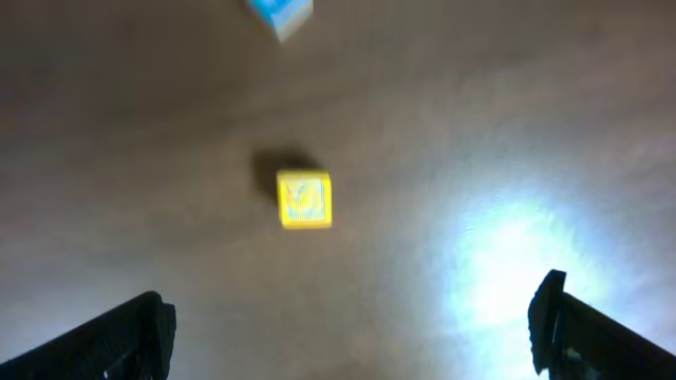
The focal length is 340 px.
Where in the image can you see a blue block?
(280, 14)

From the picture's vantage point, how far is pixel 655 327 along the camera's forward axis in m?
0.281

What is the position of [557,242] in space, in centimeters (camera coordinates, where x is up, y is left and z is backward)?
(-4.1, -17.1, -26.1)

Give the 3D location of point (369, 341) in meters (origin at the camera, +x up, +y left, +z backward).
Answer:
(-0.120, -0.027, -0.268)

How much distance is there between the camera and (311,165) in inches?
9.44

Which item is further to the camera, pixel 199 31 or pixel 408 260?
pixel 408 260

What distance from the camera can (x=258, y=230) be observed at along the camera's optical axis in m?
0.246

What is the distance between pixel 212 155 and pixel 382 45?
13.7 cm

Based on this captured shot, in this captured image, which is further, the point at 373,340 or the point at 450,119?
the point at 373,340

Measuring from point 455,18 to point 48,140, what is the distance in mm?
284

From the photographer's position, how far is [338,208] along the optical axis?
9.71 inches

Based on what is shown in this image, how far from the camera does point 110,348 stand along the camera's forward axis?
0.069 metres

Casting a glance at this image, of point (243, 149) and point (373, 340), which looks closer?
point (243, 149)

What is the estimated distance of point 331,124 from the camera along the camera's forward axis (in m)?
0.235

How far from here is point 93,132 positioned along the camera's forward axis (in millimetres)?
227

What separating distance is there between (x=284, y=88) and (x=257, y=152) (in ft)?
0.155

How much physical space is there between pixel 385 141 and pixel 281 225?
0.094 metres

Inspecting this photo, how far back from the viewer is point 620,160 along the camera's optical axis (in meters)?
0.252
